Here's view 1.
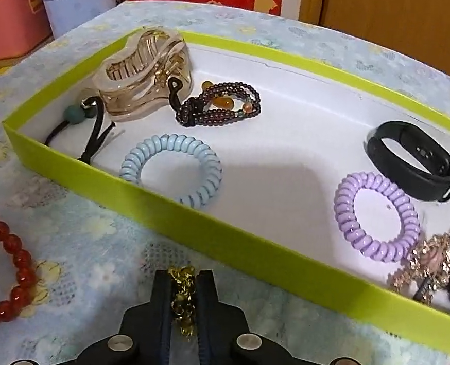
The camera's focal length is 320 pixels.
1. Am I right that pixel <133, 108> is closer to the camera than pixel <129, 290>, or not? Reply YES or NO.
NO
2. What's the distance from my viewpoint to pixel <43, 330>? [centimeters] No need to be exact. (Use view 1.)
Roughly 11 cm
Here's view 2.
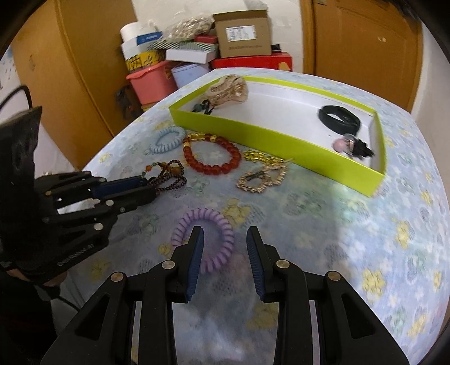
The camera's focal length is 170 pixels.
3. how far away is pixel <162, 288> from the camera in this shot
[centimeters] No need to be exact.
Roughly 6 cm
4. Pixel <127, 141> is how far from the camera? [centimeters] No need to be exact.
Roughly 26 cm
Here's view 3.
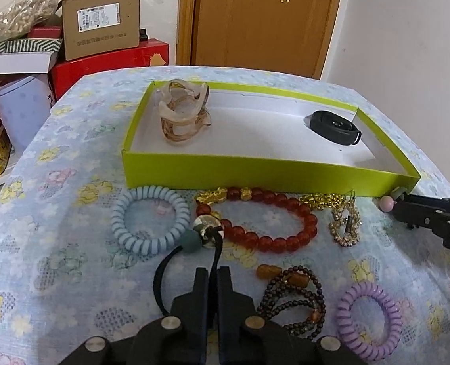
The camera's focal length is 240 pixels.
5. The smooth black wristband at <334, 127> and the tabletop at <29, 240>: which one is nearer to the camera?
The tabletop
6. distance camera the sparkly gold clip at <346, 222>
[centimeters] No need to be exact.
Roughly 17 cm
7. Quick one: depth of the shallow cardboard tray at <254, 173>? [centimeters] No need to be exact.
Roughly 17 cm
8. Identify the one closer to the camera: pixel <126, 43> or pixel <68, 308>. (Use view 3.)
Pixel <68, 308>
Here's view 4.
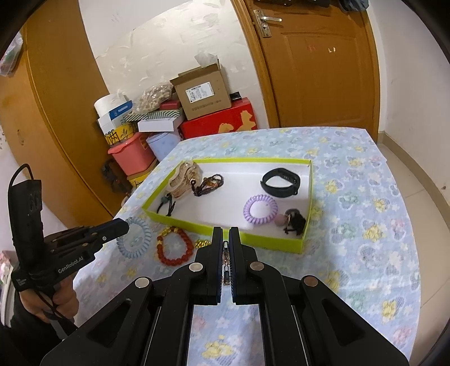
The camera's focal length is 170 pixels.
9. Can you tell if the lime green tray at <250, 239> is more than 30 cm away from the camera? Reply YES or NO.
NO
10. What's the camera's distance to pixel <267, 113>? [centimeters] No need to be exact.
Roughly 96 cm
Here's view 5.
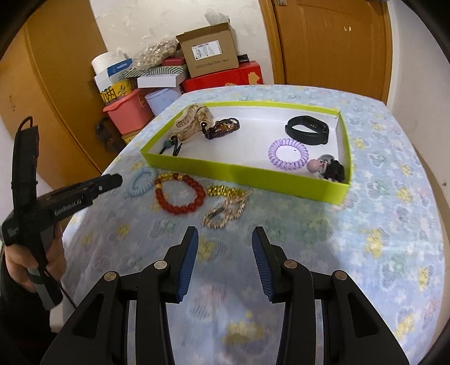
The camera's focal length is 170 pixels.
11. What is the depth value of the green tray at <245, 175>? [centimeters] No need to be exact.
Roughly 18 cm
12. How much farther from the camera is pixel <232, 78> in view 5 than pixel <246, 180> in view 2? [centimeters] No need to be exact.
55 cm
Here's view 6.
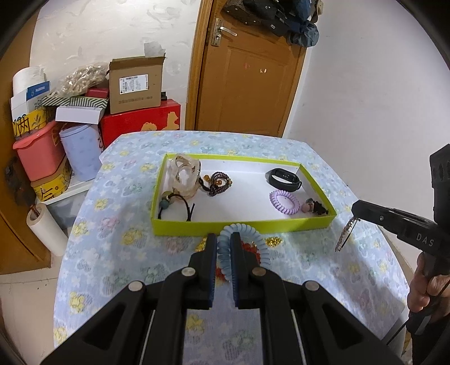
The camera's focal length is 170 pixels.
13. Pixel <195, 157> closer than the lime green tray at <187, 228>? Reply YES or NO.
NO
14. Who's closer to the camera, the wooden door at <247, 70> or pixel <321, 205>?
Pixel <321, 205>
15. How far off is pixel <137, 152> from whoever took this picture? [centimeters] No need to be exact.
Roughly 34 cm
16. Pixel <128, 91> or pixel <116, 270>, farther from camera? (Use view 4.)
Pixel <128, 91>
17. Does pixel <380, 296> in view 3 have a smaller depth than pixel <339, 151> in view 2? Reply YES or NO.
YES
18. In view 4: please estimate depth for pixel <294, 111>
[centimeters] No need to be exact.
Roughly 91 cm
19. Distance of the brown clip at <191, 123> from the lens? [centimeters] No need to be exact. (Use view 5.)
Roughly 26 cm
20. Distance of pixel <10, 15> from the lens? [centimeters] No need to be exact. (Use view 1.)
Roughly 56 cm
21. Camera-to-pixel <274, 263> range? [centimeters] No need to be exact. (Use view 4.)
Roughly 19 cm
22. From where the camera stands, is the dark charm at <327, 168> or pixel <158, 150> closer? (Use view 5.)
The dark charm at <327, 168>
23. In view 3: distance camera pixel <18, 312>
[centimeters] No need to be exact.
Roughly 9 cm
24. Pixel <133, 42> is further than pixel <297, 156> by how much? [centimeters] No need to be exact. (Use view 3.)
Roughly 43 cm
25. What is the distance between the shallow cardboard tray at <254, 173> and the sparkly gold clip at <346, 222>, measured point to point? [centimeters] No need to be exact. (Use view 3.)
Roughly 8 cm
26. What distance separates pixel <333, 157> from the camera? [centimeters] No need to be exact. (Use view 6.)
Roughly 114 cm
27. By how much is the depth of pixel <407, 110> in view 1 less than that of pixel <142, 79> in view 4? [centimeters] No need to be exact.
64 cm
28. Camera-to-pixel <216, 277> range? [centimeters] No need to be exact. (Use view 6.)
Roughly 18 cm
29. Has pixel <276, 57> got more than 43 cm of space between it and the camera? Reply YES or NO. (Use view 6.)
YES
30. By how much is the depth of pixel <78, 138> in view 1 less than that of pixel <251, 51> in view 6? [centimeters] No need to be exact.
61 cm
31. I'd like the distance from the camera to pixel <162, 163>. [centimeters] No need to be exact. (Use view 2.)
Roughly 19 cm
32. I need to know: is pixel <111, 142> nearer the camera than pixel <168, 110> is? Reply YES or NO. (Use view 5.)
NO
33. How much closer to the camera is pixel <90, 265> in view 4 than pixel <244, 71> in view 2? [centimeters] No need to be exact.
12 cm
